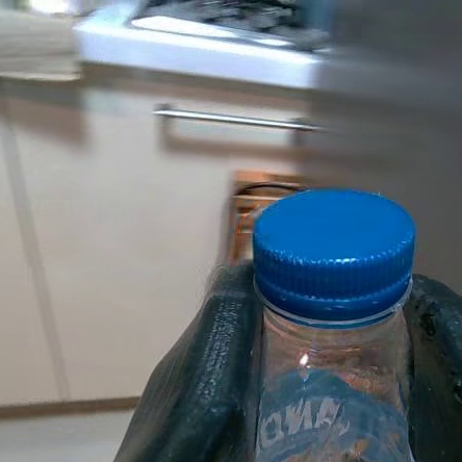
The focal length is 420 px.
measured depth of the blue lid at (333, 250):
6.9 cm
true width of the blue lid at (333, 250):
2.8 cm
